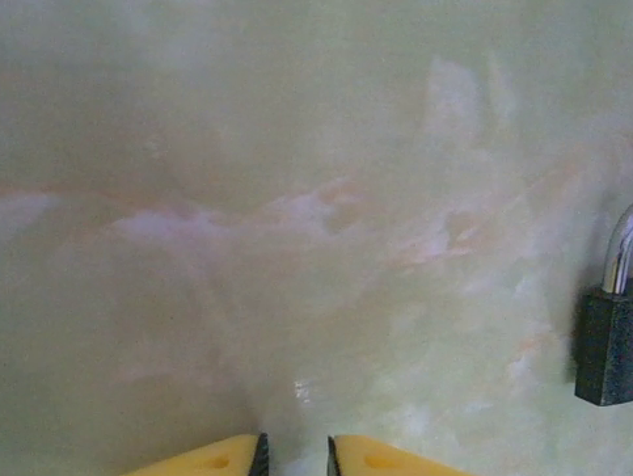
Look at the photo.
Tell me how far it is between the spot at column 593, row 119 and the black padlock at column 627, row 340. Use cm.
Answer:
That's roughly 5.3 centimetres.
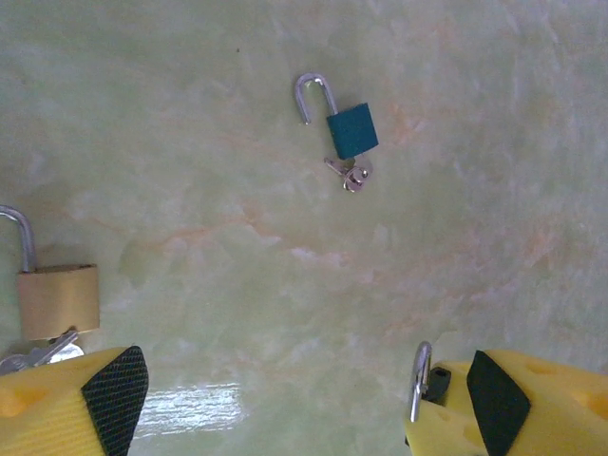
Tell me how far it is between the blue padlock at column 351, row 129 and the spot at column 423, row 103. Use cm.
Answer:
That's roughly 7.4 centimetres.
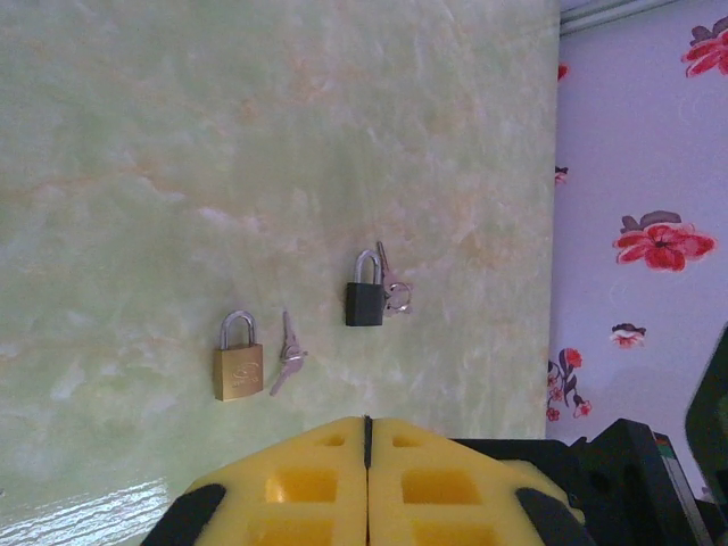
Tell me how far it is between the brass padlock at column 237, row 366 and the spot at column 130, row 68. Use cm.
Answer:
That's roughly 13.9 centimetres.
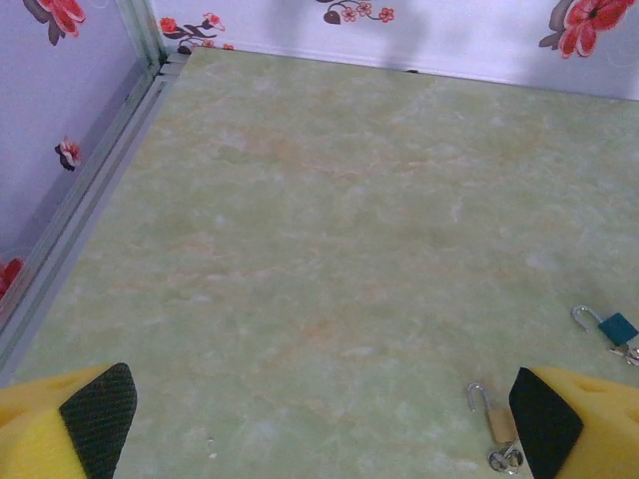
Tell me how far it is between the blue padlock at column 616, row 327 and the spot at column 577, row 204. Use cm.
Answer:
That's roughly 15.8 centimetres.
